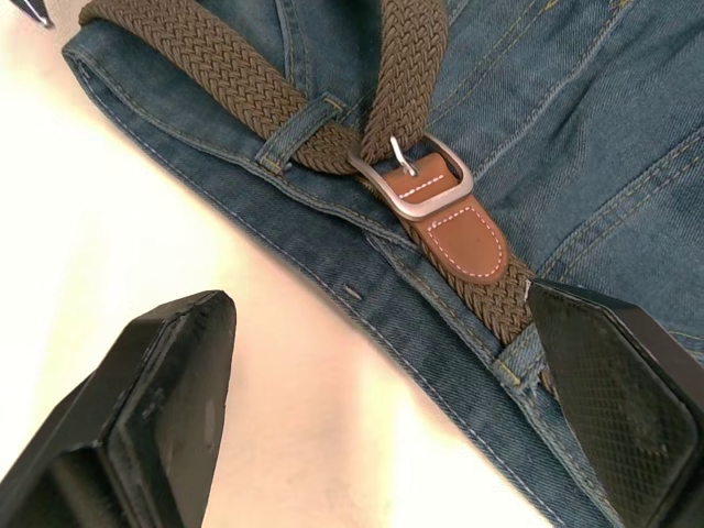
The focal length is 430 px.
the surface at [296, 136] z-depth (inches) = 5
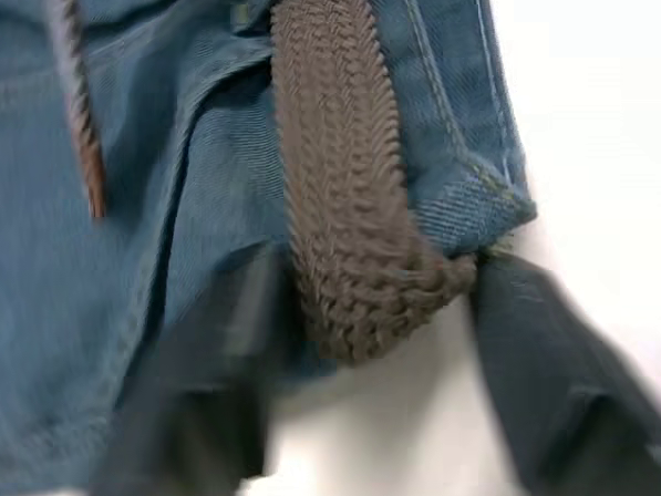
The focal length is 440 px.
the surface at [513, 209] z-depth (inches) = 3
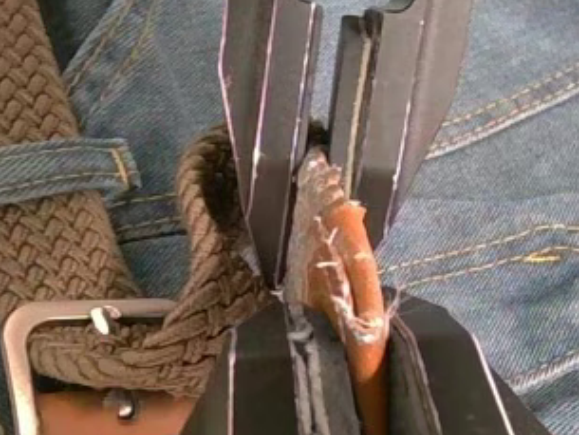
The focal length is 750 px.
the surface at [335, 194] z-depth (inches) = 3
